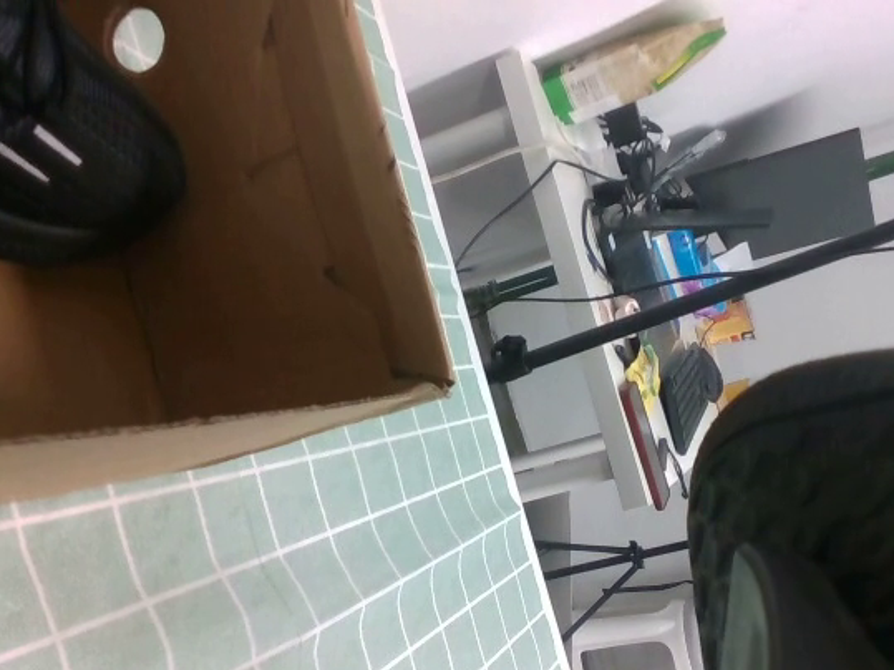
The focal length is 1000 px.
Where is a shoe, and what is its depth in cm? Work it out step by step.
Position in the image: (78, 165)
Edges: (79, 38), (79, 257)
Size in the image = 257 - 38 = 219 px
True size: about 7.0 cm
Distance from the camera = focal length * true size / size in the image = 1000 * 7.0 / 219 = 32.0 cm
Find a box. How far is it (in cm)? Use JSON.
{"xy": [269, 319], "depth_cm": 36.7}
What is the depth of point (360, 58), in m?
0.347
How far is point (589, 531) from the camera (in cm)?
202.2
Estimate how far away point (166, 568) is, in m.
0.366
